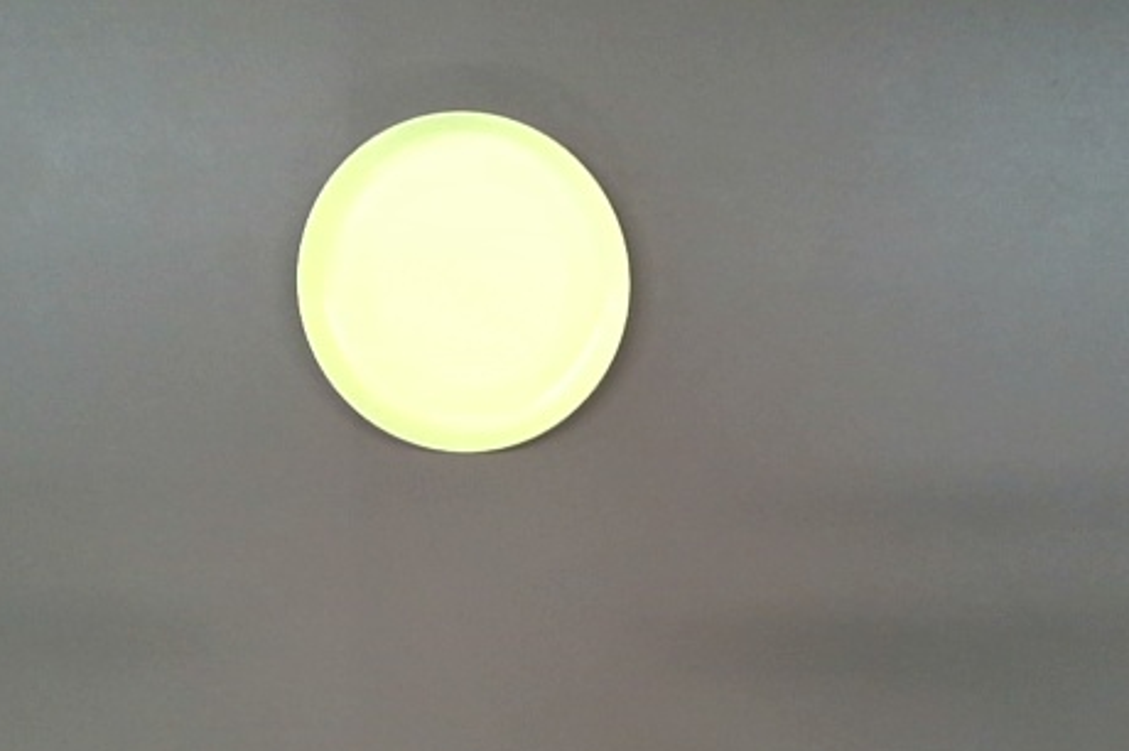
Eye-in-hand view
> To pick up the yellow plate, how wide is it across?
roughly 18.5 cm
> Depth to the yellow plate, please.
roughly 53.8 cm
